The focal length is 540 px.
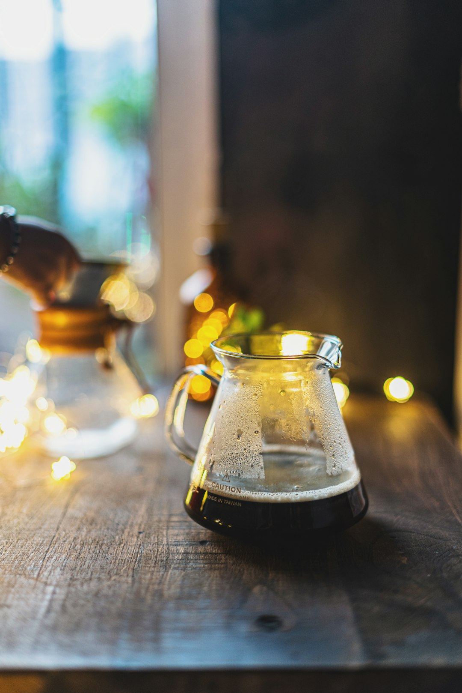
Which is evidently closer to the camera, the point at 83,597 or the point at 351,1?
the point at 83,597

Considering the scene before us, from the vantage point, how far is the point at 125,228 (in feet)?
4.74

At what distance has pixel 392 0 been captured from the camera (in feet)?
3.50

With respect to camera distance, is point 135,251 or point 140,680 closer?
point 140,680

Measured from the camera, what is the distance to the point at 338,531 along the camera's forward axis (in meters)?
0.51

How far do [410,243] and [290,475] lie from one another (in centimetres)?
76

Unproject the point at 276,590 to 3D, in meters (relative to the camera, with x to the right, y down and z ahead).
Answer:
(0.04, 0.20, 0.45)

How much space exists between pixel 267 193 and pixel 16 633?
102 centimetres

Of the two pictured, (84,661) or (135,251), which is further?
(135,251)

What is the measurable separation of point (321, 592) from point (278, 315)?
85 cm

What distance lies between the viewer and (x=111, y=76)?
138 centimetres

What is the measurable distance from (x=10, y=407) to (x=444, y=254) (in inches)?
34.9

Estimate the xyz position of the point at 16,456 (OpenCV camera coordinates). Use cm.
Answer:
(-31, 16, 79)

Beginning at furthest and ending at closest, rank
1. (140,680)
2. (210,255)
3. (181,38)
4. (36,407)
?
(181,38) → (210,255) → (36,407) → (140,680)

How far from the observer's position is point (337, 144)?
45.6 inches

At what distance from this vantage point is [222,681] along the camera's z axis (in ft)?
1.19

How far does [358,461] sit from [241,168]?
2.42 feet

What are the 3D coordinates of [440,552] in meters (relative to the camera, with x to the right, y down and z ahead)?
(0.20, 0.20, 0.52)

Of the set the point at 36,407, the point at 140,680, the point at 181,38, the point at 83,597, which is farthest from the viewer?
the point at 181,38

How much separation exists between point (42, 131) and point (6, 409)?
0.86 m

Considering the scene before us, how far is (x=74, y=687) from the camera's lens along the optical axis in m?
0.36

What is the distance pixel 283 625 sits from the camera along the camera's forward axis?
41 centimetres

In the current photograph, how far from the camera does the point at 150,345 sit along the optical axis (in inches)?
58.7
